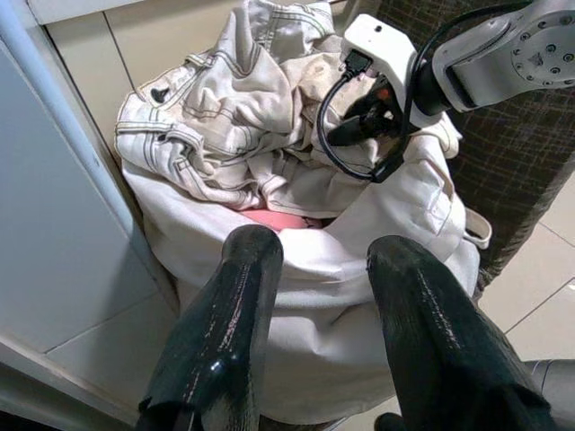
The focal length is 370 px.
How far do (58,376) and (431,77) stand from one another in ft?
1.460

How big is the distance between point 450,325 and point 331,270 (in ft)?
0.658

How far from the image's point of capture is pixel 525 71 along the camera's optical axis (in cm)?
24.3

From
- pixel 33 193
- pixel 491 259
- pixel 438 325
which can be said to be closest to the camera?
pixel 438 325

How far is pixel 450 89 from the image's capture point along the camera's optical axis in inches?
10.98

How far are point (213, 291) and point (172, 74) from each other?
37.5cm

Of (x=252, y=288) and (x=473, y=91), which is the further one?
(x=473, y=91)

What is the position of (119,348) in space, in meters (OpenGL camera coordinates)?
(-0.191, -0.148, -0.406)

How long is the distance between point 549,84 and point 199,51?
0.396 metres

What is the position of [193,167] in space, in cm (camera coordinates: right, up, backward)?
(-8.5, 4.3, -32.0)

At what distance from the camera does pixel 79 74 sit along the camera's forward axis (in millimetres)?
407

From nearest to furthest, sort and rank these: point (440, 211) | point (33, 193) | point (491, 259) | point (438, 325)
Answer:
point (438, 325)
point (33, 193)
point (440, 211)
point (491, 259)

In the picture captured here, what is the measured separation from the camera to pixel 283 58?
44.5cm

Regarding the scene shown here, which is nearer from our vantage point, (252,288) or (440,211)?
(252,288)

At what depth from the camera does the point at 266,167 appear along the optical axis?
1.280 feet

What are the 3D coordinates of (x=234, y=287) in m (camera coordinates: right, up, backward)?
(-0.011, -0.014, -0.069)

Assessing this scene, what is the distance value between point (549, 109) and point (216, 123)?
384mm

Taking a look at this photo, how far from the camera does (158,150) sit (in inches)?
12.06

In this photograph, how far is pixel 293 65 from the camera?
0.422m

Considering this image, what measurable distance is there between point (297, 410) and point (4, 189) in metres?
0.319

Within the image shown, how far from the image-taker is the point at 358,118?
361 millimetres

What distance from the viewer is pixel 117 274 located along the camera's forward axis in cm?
33.0

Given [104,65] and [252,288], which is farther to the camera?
[104,65]
